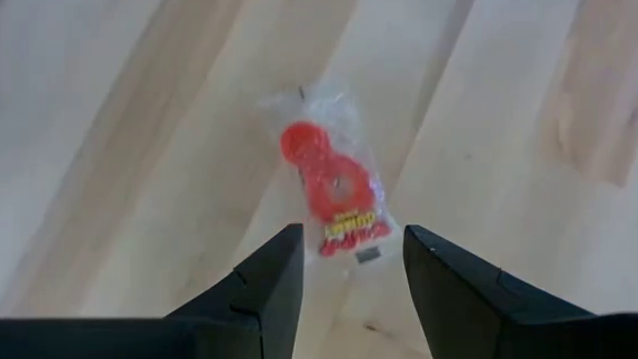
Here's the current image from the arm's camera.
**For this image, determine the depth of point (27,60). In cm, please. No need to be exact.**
Somewhere near 15 centimetres.

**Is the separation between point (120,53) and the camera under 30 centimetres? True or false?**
True

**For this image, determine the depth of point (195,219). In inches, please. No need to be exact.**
Close to 6 inches.

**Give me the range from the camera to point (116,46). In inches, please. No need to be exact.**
Somewhere near 6 inches.

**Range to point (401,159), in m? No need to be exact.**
About 0.15 metres.

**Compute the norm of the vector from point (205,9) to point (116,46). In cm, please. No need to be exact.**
It's about 4 centimetres.

